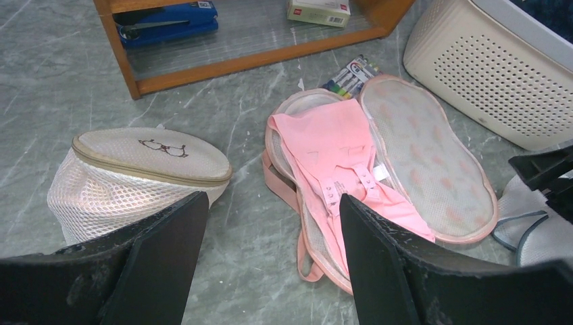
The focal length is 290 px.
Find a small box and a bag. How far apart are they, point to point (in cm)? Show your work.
Small box: at (309, 13), depth ≈ 51.9 cm
Bag: at (132, 168), depth ≈ 25.2 cm
Gap in the image plane ≈ 32.5 cm
Depth gap = 51.9 − 25.2 = 26.7 cm
Distance = √(gap in the image plane² + depth gap²) = √(32.5² + 26.7²) = 42.1 cm
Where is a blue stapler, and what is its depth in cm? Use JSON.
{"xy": [148, 26], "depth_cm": 42.8}
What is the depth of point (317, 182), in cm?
39.5
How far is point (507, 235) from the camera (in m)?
0.47
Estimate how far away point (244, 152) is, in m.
0.43
